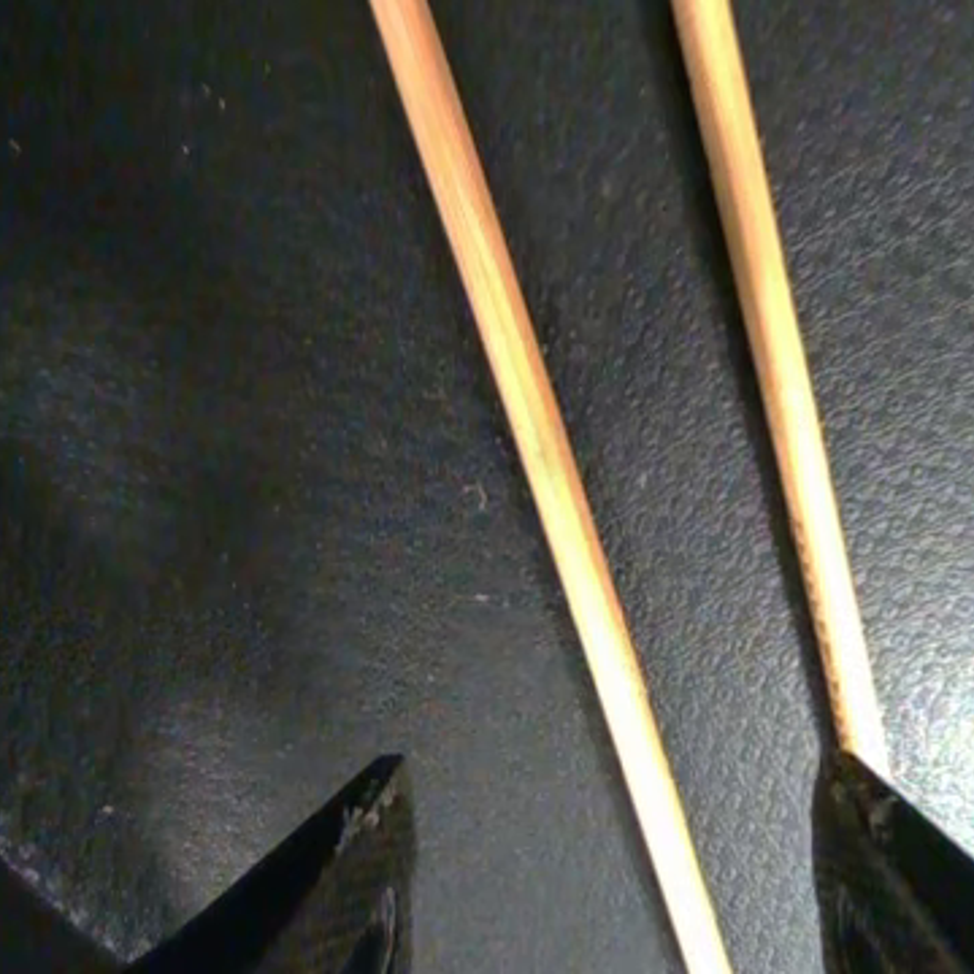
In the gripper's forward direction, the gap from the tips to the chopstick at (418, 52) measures 61 mm.
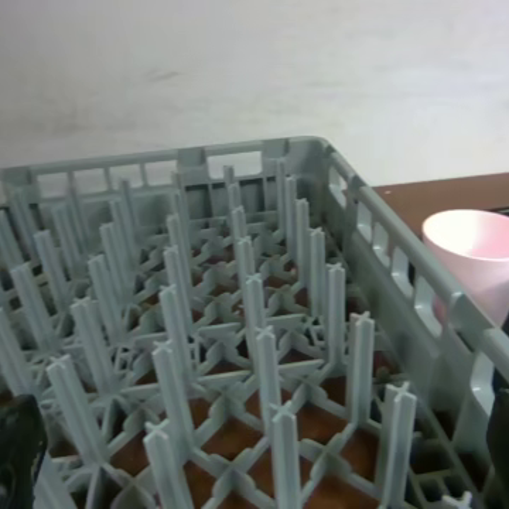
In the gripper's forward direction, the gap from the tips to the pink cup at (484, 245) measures 252 mm.
